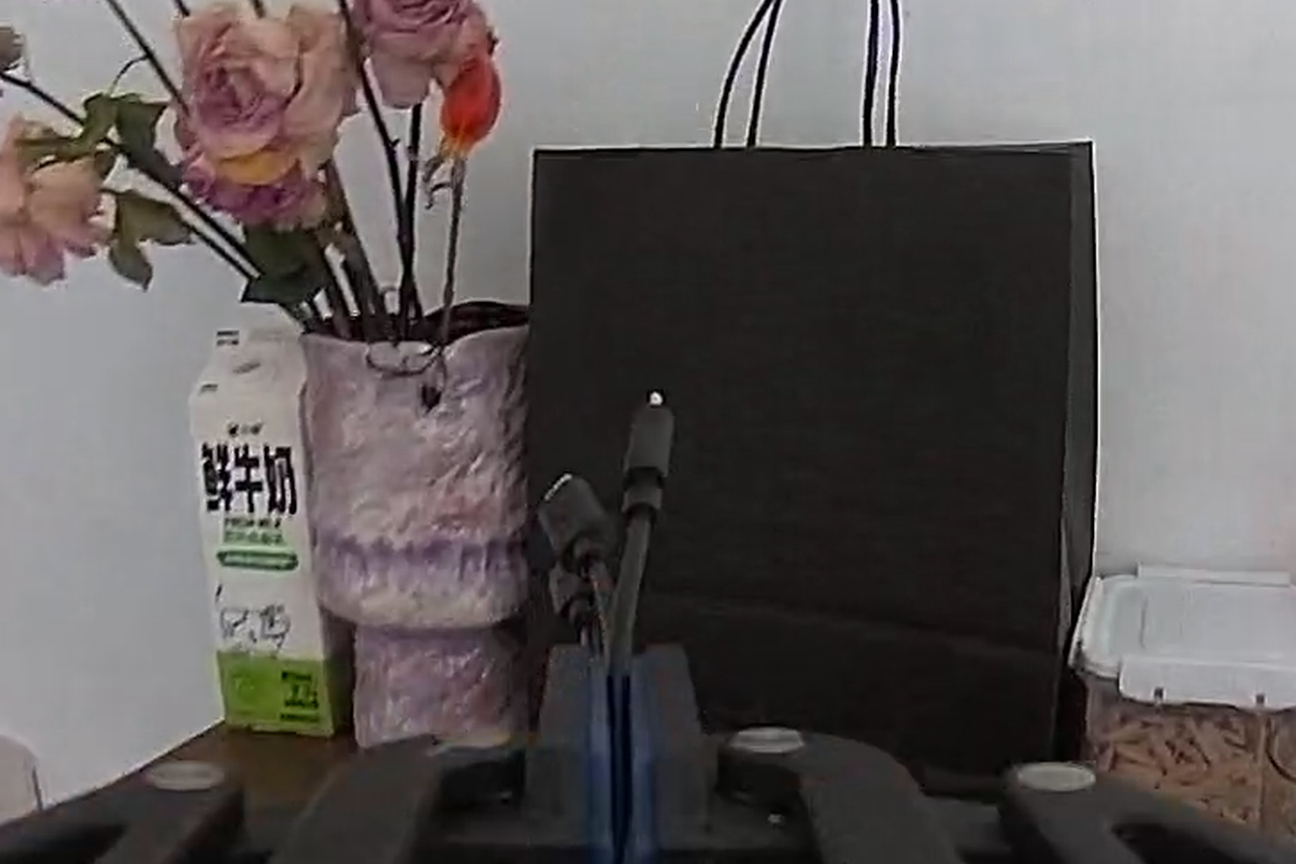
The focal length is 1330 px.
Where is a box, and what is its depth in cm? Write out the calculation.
Location: (277, 650)
Edge pixels: (243, 328), (291, 733)
Size in pixels = √((291 − 243)² + (733 − 328)²) = 408 px
Physical size ≈ 23.5 cm
Depth = focal length × physical size ÷ size in pixels = 1330 × 23.5 ÷ 408 = 76.6 cm
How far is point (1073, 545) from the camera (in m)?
0.522
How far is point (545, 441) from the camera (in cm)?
61.5
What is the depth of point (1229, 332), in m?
0.570
